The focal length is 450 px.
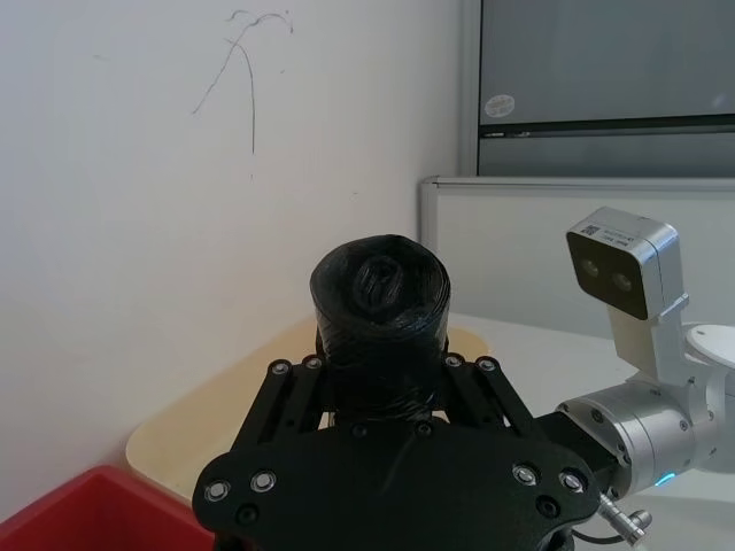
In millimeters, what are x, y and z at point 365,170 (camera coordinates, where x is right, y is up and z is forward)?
(-1, 170, 721)

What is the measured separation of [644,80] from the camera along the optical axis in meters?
1.124

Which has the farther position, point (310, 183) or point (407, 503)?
point (310, 183)

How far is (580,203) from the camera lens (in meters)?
0.912

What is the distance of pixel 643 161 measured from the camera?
117.7 cm

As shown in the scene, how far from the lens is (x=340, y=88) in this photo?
0.603 m

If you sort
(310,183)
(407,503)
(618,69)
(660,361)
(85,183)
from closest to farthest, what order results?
(407,503) → (660,361) → (85,183) → (310,183) → (618,69)

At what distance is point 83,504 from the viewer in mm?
355

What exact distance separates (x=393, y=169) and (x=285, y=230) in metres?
0.348

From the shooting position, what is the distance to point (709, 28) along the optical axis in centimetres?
105.0

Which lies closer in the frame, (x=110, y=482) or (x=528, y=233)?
(x=110, y=482)

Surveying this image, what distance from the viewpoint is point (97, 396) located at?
0.373 metres

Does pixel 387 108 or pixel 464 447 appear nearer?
pixel 464 447

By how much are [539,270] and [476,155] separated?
1.619 ft

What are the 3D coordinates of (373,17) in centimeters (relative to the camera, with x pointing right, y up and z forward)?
(1.1, 39.1, 67.6)

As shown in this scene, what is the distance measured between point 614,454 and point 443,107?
962 millimetres

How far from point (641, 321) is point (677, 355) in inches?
1.25

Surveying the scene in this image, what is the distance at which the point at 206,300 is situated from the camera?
0.465 metres

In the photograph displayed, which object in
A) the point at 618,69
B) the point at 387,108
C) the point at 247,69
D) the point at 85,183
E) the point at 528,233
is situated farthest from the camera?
the point at 618,69

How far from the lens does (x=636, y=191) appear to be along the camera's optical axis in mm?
866

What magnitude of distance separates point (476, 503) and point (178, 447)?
418mm

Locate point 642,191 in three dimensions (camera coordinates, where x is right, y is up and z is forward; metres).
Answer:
(0.532, 0.166, 0.863)

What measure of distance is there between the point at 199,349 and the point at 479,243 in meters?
0.708
